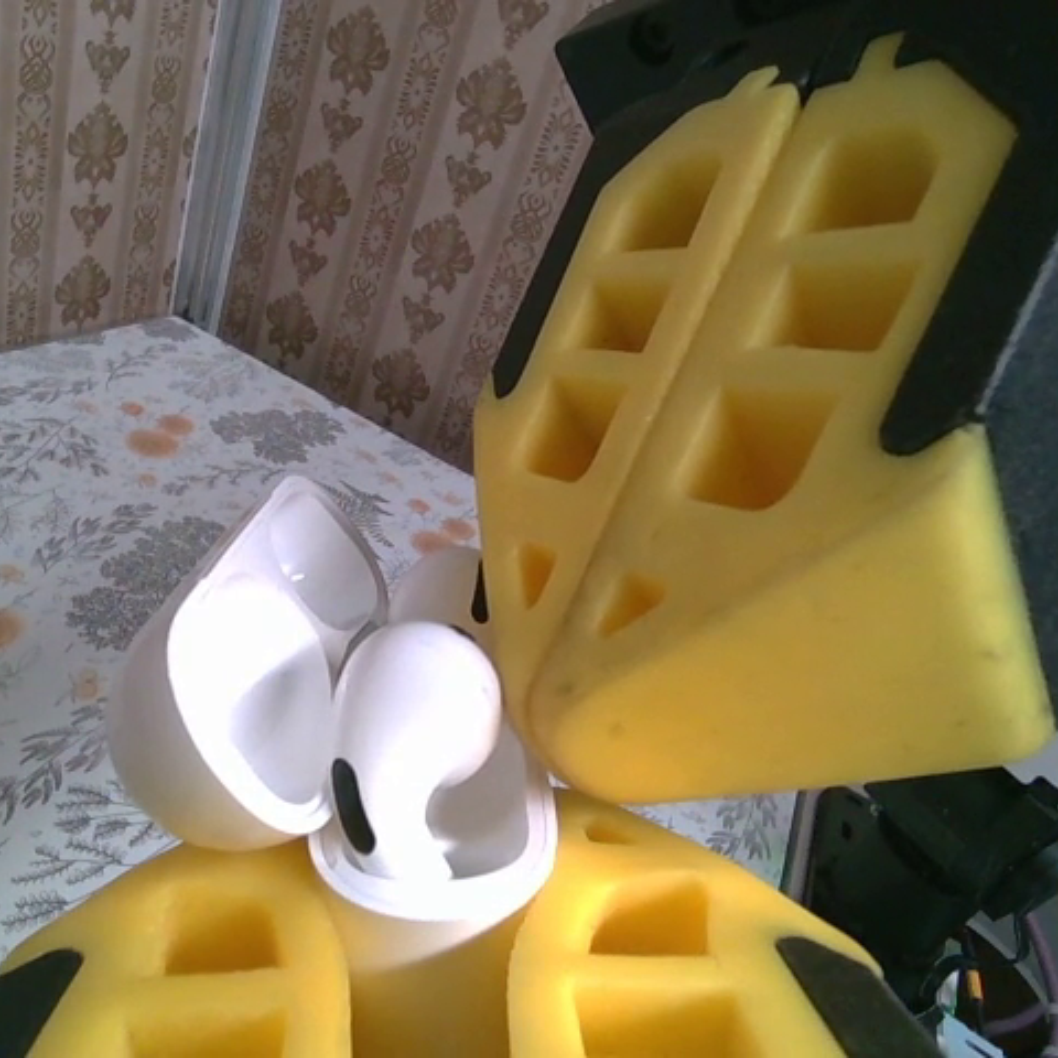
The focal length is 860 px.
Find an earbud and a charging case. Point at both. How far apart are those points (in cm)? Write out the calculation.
Earbud: at (419, 688), depth ≈ 7.2 cm
Charging case: at (219, 726), depth ≈ 6.6 cm
Offset across the image ≈ 1.6 cm
Depth offset = 7.2 - 6.6 = 0.6 cm
Straight-line distance = √(offset across the image² + depth offset²) = √(1.6² + 0.6²) = 1.7 cm
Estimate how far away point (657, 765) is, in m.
0.071
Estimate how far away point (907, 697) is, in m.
0.063
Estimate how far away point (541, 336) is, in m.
0.090
